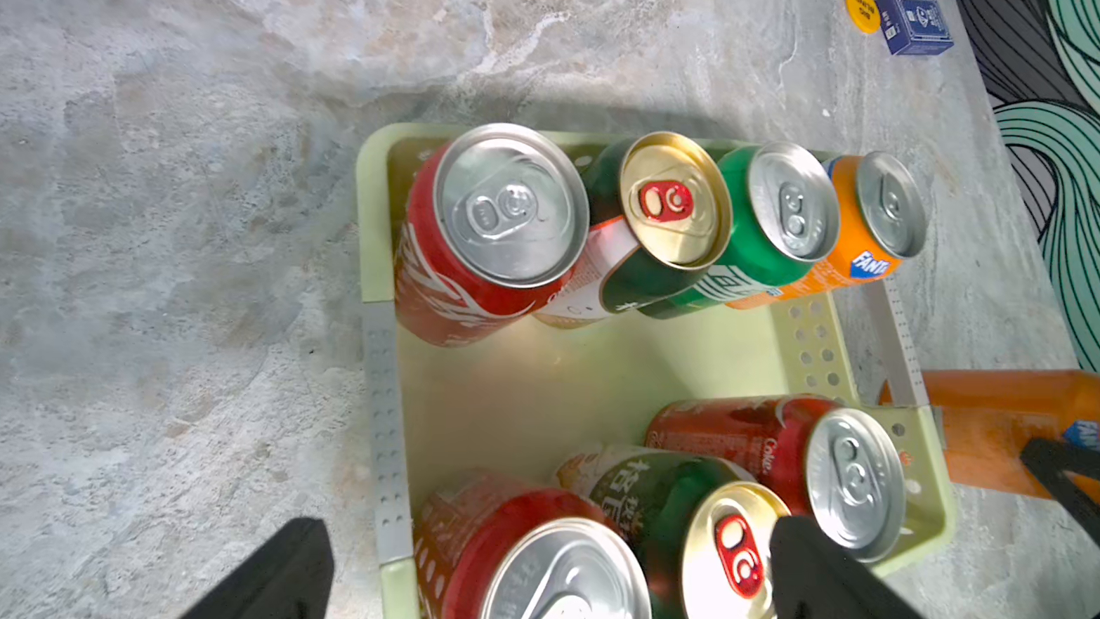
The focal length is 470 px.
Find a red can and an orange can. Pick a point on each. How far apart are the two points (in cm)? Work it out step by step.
Red can: at (494, 234), depth ≈ 15.1 cm
Orange can: at (882, 237), depth ≈ 23.2 cm
Offset across the image ≈ 18.2 cm
Depth offset = 23.2 − 15.1 = 8.1 cm
Total distance = √(offset across the image² + depth offset²) = √(18.2² + 8.1²) = 19.9 cm
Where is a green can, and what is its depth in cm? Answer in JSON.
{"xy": [784, 234], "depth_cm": 20.5}
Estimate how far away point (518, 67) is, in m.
0.312
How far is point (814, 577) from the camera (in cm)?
8.0
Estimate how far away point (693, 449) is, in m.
0.233
